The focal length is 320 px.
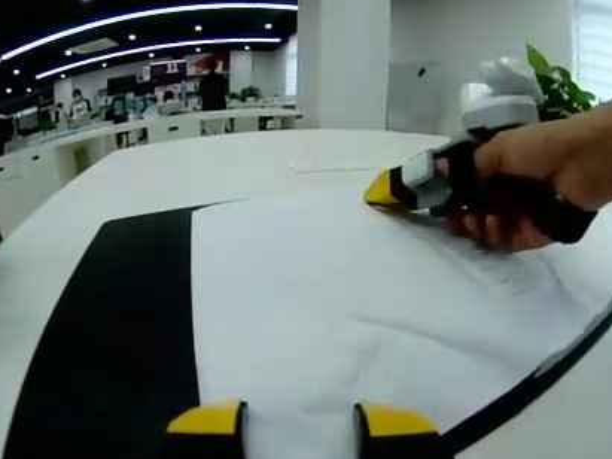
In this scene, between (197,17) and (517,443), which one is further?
(197,17)

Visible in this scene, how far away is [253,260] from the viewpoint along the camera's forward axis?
22.6 cm

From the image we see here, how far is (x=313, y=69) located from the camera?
2635 millimetres

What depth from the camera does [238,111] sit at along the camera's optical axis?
8.719 feet

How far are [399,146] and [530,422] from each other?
77.2 cm

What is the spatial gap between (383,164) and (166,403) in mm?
531

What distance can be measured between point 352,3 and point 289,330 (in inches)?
122.43

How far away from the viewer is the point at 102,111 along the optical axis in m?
4.693

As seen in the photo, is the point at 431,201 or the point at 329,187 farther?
the point at 329,187

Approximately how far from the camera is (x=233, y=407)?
98 mm

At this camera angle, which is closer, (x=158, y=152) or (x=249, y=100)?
(x=158, y=152)

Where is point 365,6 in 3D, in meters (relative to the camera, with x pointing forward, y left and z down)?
(2.387, -0.561, -2.131)

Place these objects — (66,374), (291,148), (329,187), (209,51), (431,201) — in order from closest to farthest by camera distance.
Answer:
(66,374)
(431,201)
(329,187)
(291,148)
(209,51)

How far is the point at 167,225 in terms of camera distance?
293 millimetres

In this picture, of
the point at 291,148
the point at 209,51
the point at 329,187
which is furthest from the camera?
the point at 209,51

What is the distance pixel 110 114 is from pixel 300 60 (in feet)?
12.111

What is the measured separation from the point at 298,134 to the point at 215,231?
71.3cm

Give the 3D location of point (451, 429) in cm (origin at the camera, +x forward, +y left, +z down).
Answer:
(10.1, -6.2, 8.2)

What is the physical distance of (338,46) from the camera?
2495 mm

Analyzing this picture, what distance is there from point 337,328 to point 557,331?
140 millimetres

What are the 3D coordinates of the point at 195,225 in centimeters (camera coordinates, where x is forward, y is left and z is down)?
(28.8, 10.5, -0.5)

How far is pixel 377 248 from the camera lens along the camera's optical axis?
23.8 cm

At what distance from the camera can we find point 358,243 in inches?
9.63
